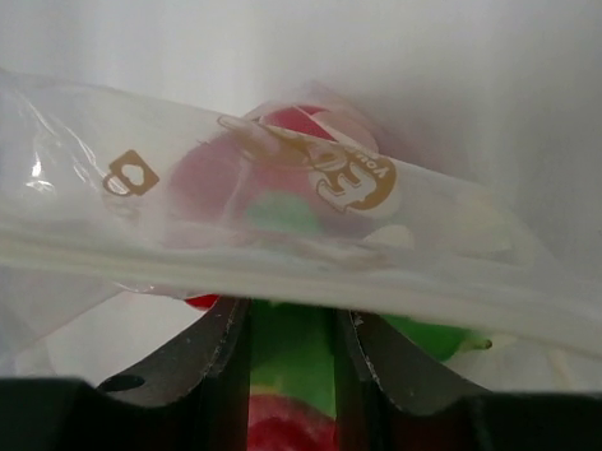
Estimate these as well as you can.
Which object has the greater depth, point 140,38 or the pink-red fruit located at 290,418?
Point 140,38.
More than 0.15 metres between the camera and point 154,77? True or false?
True.
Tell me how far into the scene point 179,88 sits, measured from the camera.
32.2 centimetres.
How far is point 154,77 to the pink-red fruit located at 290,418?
27.9 centimetres.
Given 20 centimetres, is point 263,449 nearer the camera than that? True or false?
True.
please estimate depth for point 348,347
9.6 centimetres.
